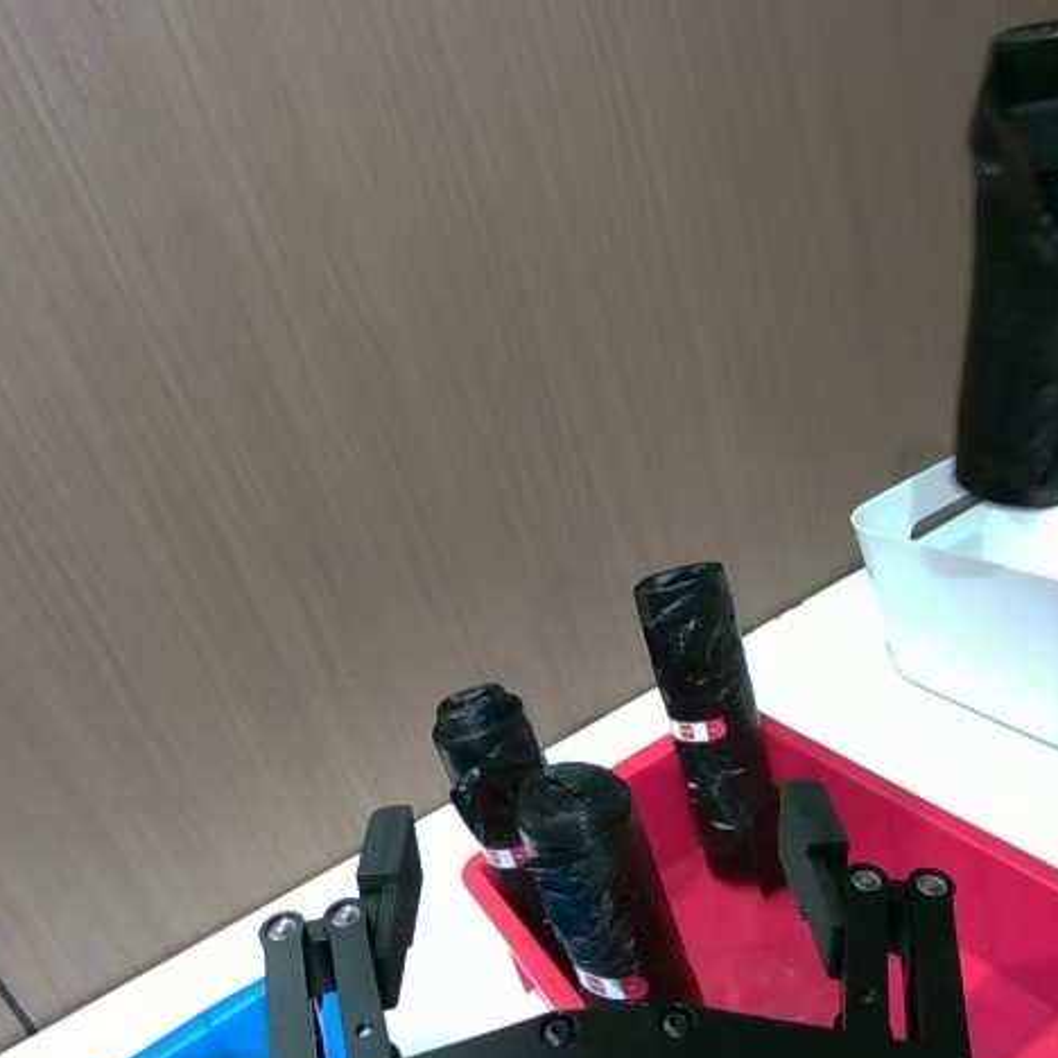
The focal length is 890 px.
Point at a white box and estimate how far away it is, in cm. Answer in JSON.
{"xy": [1052, 620], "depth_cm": 44.1}
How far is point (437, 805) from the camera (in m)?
0.609
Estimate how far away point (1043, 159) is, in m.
0.293
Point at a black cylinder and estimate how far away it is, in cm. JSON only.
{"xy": [591, 857], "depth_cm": 29.2}
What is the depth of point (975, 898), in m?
0.365
